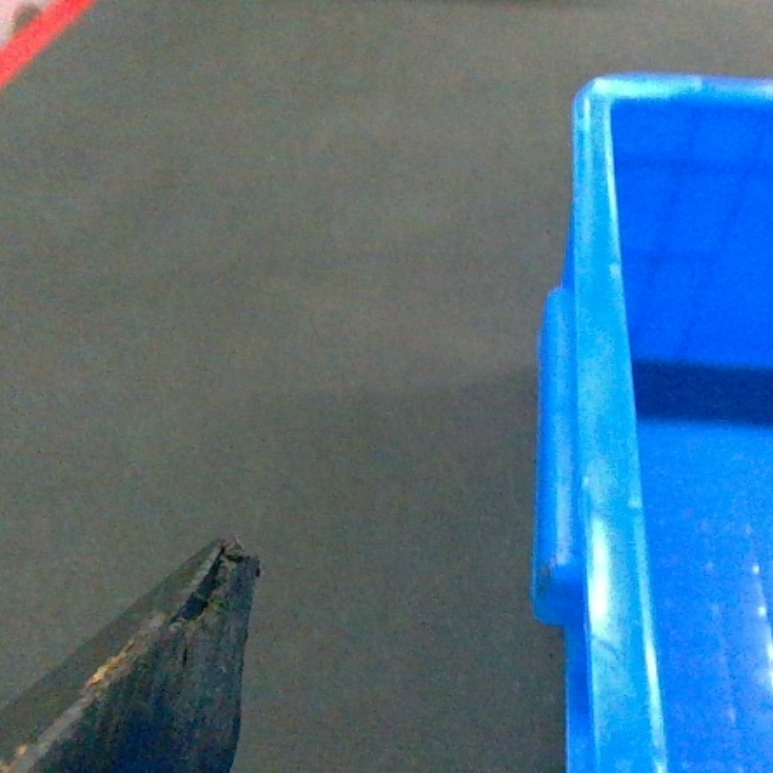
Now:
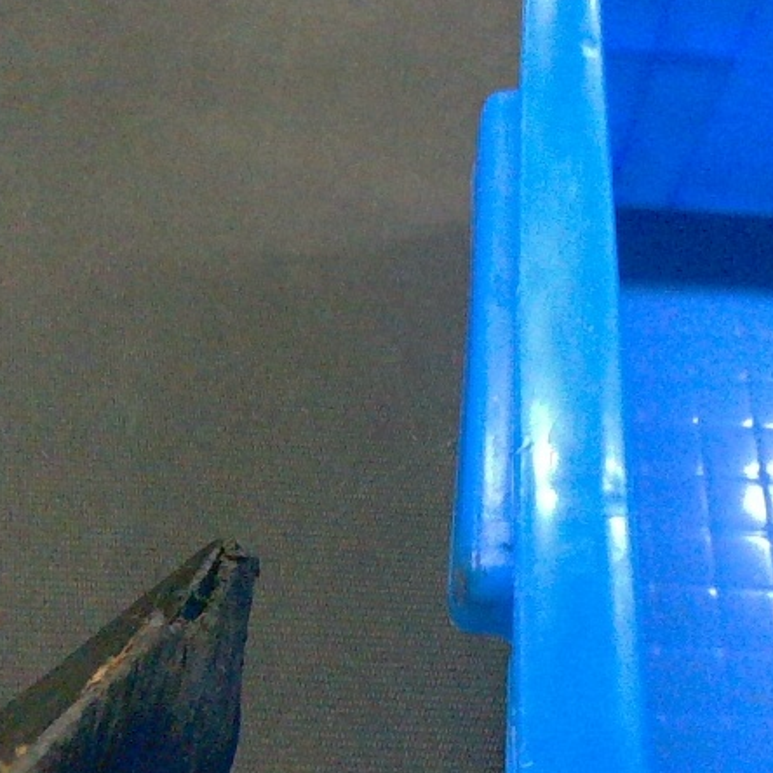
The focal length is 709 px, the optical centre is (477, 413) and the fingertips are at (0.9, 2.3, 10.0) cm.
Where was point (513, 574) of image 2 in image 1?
[579, 568]
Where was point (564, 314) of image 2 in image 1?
[610, 416]
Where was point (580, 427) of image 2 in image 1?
[620, 476]
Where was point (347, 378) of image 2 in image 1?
[425, 489]
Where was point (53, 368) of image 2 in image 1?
[196, 476]
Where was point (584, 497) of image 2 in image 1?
[619, 511]
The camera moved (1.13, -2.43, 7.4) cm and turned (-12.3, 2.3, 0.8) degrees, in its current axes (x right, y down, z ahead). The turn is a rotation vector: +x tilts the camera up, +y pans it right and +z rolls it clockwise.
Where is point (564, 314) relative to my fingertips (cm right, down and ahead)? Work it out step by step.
In image 1: (610, 416)
Lens distortion: small
Without the rotation = (610, 416) rotated by (12.3, -2.3, -0.8) degrees = (582, 260)
Parallax in y = 260 − 314 = -54 px
Pixels from centre = 260 − 413 = -153 px
Depth = (focal length × move down − pixels from centre × move ahead) / parallax = (709 × (-2.43) − (-153) × 7.4) / (-54) = (-1722.87 − (-1132.2)) / (-54) = -590.67 / (-54) = 10.9 cm
Right of the camera = (x − centre x) × depth / focal length = (564 − 477) × 10.9 / 709 = 1.3 cm
Down from the camera = (y − centre y) × depth / focal length = (314 − 413) × 10.9 / 709 = -1.5 cm
From the fingertips = (right, down, depth) − fingertips = (1.3, -1.5, 10.9) − (0.9, 2.3, 10.0) = (0.4, -3.8, 0.9) cm
Between the fingers? no
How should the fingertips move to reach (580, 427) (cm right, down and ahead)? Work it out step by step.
In image 1: (620, 476)
Lens distortion: small
Without the rotation = (620, 476) rotated by (12.3, -2.3, -0.8) degrees = (591, 321)
Parallax in y = 321 − 427 = -106 px
Pixels from centre = 321 − 413 = -92 px
Depth = (focal length × move down − pixels from centre × move ahead) / parallax = (709 × (-2.43) − (-92) × 7.4) / (-106) = (-1722.87 − (-680.8)) / (-106) = -1042.07 / (-106) = 9.8 cm
Right of the camera = (x − centre x) × depth / focal length = (580 − 477) × 9.8 / 709 = 1.4 cm
Down from the camera = (y − centre y) × depth / focal length = (427 − 413) × 9.8 / 709 = 0.2 cm
From the fingertips = (right, down, depth) − fingertips = (1.4, 0.2, 9.8) − (0.9, 2.3, 10.0) = (0.5, -2.1, -0.2) cm
Between the fingers? no
